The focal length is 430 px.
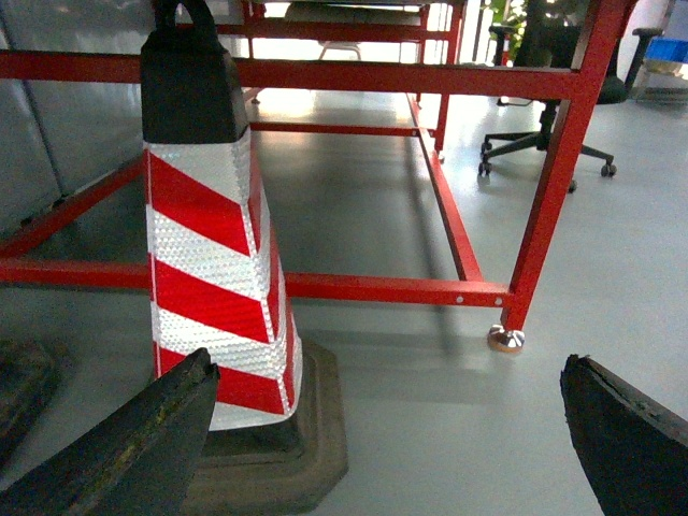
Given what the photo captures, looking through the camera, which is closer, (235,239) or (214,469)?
(235,239)

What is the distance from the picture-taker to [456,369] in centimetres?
89.3

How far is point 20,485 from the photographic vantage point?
0.06m

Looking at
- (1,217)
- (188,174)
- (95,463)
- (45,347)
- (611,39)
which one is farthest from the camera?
(1,217)

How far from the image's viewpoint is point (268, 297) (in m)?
0.57

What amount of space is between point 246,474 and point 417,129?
178.5cm

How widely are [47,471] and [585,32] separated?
0.79m

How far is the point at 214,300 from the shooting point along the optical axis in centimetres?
55.3

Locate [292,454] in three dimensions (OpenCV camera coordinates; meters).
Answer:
(-0.093, 0.294, 0.671)

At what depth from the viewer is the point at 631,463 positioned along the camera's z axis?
7.9 centimetres

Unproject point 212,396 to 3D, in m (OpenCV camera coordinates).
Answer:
(-0.031, 0.029, 0.095)

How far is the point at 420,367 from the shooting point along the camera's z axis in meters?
0.90

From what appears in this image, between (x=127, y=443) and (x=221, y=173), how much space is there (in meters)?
0.45

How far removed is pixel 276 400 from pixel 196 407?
0.57 m

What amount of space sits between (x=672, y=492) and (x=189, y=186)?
499 mm

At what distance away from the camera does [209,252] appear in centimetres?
52.5

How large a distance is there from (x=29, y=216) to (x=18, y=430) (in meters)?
0.78

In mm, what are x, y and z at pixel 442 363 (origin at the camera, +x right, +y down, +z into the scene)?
(190, 205, 904)

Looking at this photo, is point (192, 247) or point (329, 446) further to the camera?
point (329, 446)

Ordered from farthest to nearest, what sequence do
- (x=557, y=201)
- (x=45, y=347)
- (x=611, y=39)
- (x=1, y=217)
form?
(x=1, y=217) > (x=45, y=347) > (x=557, y=201) > (x=611, y=39)

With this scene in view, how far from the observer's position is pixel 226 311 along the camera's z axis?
56.1cm

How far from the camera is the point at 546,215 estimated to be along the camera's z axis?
2.572 feet

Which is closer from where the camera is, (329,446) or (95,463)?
(95,463)
